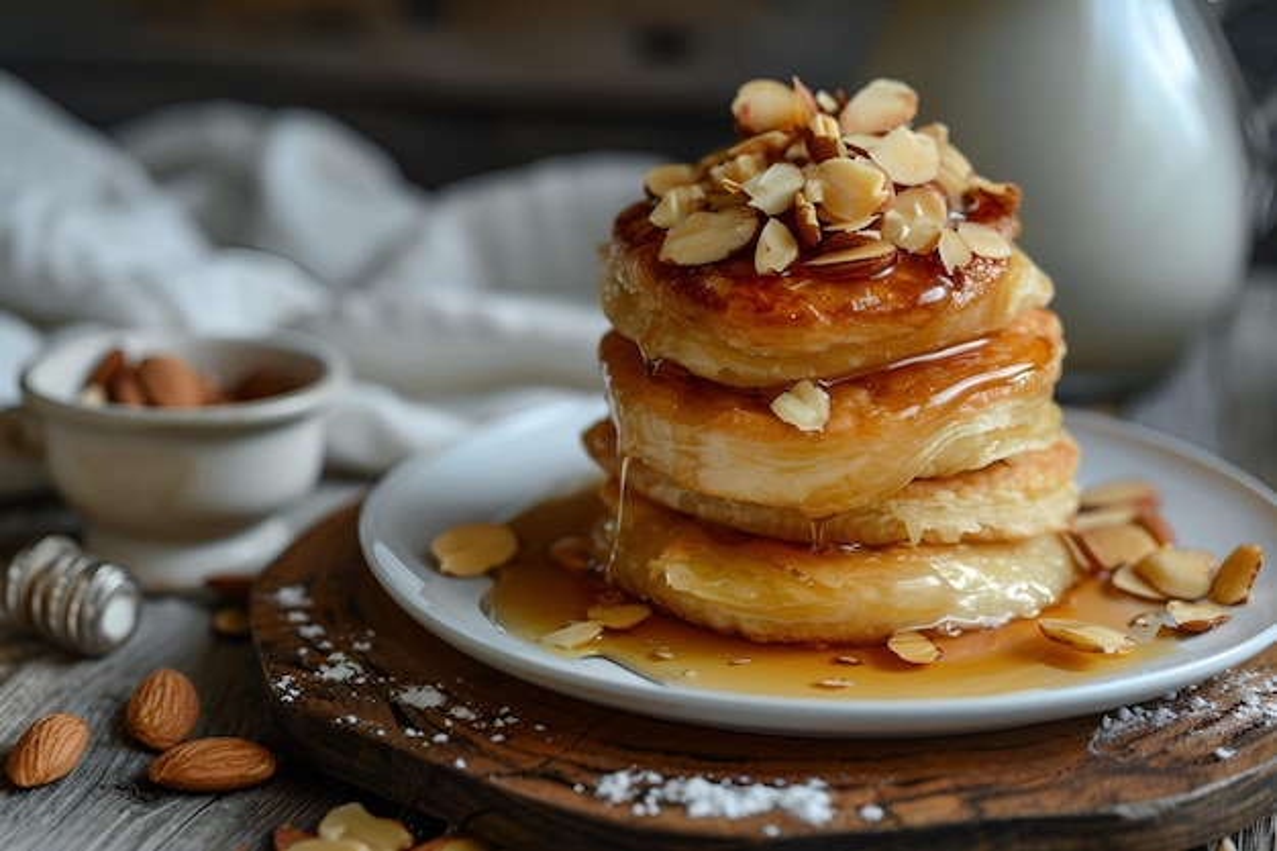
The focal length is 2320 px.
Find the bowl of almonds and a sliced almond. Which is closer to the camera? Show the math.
Bowl of almonds: at (184, 443), depth ≈ 49.2 cm
Sliced almond: at (1086, 637), depth ≈ 41.3 cm
Depths: 41.3 < 49.2
Closer: sliced almond
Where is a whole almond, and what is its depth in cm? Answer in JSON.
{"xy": [213, 766], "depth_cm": 40.5}
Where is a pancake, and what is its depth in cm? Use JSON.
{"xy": [894, 515], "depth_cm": 42.7}
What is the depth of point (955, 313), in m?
0.417
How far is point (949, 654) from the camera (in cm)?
41.6
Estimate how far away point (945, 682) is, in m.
0.403
